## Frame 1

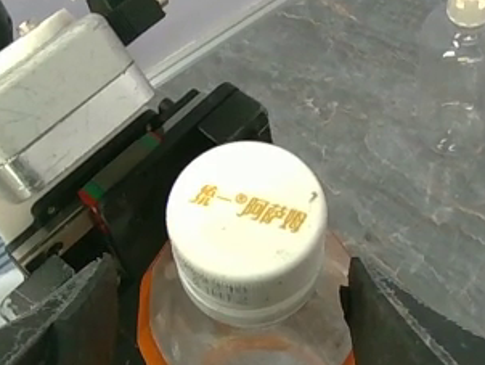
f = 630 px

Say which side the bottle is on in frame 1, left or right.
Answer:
right
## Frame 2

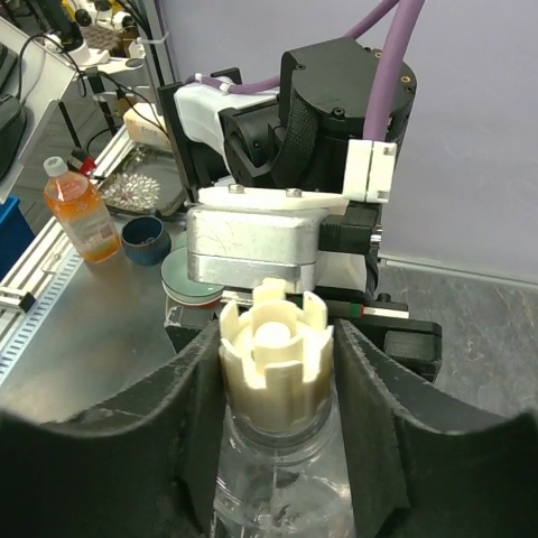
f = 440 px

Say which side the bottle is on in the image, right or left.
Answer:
left
